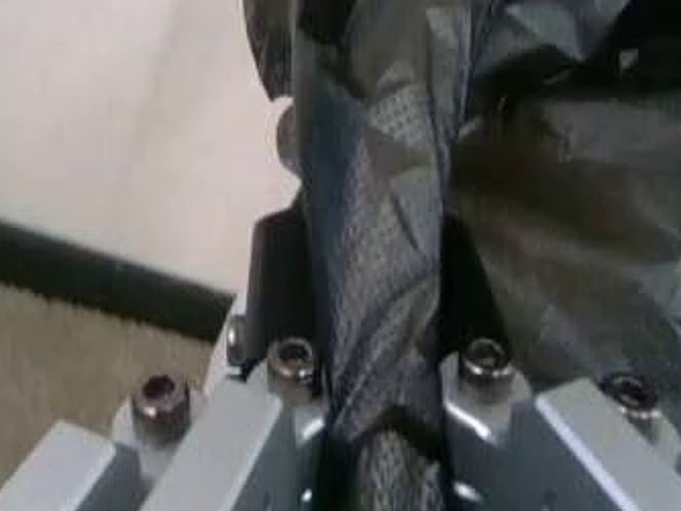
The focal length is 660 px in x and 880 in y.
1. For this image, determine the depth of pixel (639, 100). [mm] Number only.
154
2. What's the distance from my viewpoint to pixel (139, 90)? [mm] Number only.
453
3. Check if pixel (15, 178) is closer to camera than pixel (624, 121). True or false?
false
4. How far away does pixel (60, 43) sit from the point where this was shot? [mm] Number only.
420
